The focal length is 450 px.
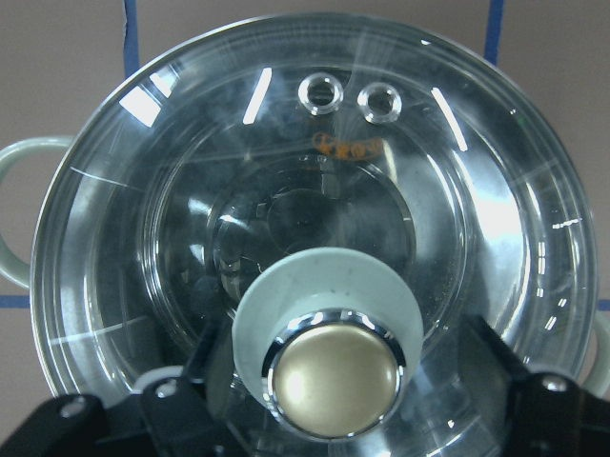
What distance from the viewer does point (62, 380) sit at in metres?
0.184

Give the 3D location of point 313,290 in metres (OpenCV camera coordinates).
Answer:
(0.000, 0.020, 0.141)

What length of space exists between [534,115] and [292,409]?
0.454ft

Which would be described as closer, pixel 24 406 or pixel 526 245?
pixel 526 245

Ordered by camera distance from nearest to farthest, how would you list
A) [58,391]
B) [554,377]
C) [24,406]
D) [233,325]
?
[554,377], [233,325], [58,391], [24,406]

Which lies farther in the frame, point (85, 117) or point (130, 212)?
point (85, 117)

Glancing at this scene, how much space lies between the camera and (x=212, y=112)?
18.9 cm

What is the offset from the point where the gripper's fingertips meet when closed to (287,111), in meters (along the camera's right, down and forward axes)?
(-0.023, -0.090, 0.040)

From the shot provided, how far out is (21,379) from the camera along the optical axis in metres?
0.335

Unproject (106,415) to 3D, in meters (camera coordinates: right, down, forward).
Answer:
(-0.047, 0.043, 0.101)

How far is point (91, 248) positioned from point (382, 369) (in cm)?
13.1

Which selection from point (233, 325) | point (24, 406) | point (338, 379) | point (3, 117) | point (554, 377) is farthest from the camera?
point (24, 406)

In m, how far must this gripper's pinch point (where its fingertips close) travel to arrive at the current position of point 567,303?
0.103

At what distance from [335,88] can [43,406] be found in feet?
0.495

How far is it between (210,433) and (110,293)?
13.8cm

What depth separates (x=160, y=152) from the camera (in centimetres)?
19.1

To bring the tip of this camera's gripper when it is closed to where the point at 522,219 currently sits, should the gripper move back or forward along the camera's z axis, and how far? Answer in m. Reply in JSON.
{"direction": "forward", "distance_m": 0.033}

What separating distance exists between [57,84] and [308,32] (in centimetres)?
20.8

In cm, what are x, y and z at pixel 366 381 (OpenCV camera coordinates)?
(1.6, 4.6, 13.2)

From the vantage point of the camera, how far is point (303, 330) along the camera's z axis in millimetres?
130

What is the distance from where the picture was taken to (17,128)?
0.973 ft

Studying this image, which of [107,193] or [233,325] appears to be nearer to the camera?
[233,325]

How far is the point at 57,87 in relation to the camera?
11.52 inches

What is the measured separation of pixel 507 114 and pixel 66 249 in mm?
185

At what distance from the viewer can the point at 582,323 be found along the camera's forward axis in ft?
0.620

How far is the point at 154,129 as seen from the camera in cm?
18.1

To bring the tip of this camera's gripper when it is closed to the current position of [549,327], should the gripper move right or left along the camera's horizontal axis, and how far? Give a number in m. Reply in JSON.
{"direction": "right", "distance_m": 0.093}
